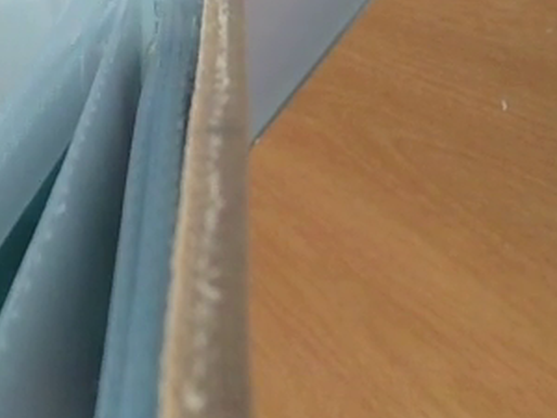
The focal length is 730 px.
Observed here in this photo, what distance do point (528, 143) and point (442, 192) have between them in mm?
60

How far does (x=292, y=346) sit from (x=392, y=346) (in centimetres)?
8.0

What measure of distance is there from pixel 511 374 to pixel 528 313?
0.120ft

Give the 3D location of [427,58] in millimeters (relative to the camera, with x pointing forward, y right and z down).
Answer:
(580, 112, -114)

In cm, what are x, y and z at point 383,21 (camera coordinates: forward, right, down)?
(63.9, 8.6, -15.8)

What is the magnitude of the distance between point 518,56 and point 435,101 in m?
0.06

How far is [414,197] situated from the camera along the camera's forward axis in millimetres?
515

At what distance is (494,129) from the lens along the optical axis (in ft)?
1.65

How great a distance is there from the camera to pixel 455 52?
564mm

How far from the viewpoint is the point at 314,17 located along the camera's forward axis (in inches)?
28.60

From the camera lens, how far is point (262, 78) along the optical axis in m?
0.73

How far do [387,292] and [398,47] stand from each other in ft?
0.73

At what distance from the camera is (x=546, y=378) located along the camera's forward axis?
395 millimetres

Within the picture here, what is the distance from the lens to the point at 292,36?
723 mm

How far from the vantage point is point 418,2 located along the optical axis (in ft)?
2.05

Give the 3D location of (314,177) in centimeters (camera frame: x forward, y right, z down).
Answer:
(59.2, 2.7, -2.5)

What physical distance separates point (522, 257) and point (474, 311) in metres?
0.04

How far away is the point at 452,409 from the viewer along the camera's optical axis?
1.366 feet
